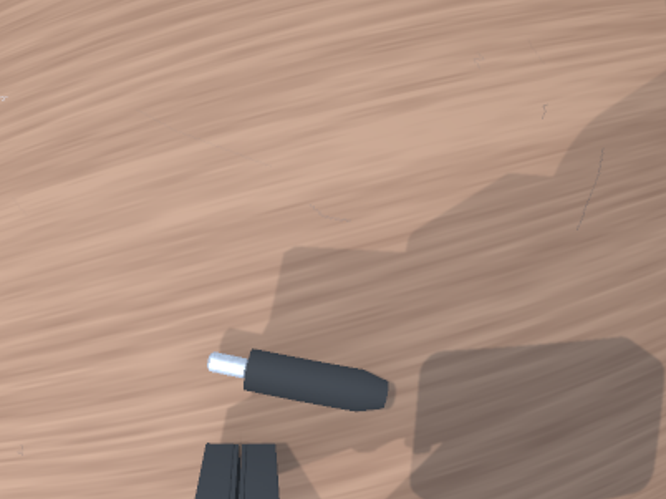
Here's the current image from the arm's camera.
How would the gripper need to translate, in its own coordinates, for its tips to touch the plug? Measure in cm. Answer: 1.6 right, 2.4 up, 0.6 forward
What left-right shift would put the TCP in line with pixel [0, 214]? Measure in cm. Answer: 8.1 left
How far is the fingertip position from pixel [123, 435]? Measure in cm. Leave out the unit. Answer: 3.7
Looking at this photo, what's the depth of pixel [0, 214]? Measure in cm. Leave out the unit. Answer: 16.6
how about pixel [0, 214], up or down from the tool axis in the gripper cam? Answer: up
